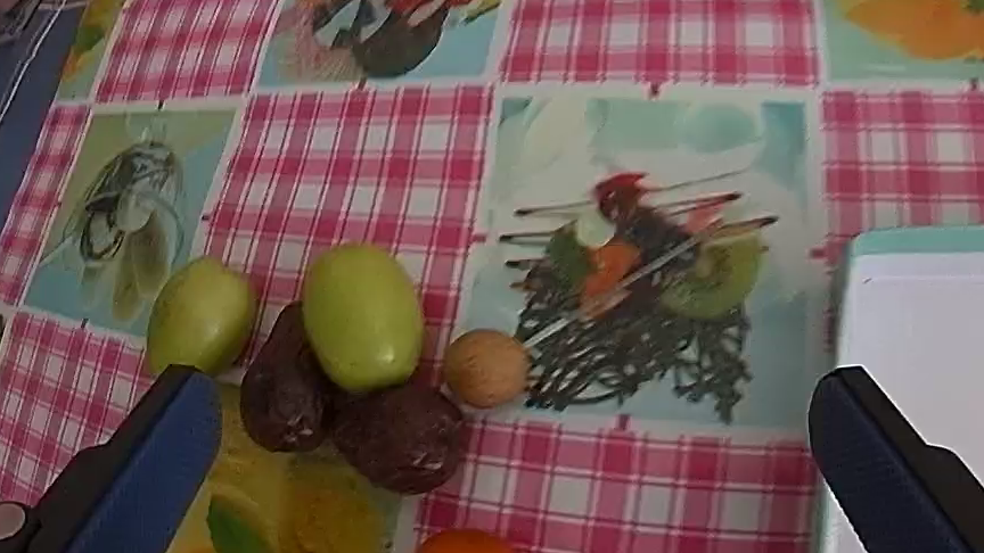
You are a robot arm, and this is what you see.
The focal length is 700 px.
> Ignore everything else; how wide is the tan round fruit located at (485, 363) (meters)? Just the number.
0.025
> Give the depth of the tan round fruit located at (485, 363) relative to the camera. (Unit: meters) Just the number.
0.199
